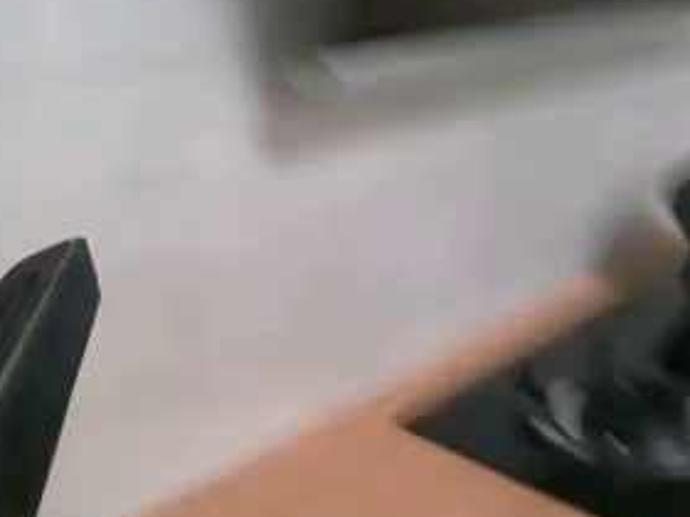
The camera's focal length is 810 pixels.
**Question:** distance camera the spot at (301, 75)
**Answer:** 29.2 inches

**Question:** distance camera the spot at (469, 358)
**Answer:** 39.4 inches

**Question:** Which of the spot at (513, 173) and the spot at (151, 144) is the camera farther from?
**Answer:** the spot at (513, 173)

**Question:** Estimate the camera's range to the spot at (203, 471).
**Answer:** 31.1 inches

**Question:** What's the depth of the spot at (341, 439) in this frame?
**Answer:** 33.7 inches

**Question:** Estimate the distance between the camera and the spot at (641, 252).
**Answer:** 46.6 inches

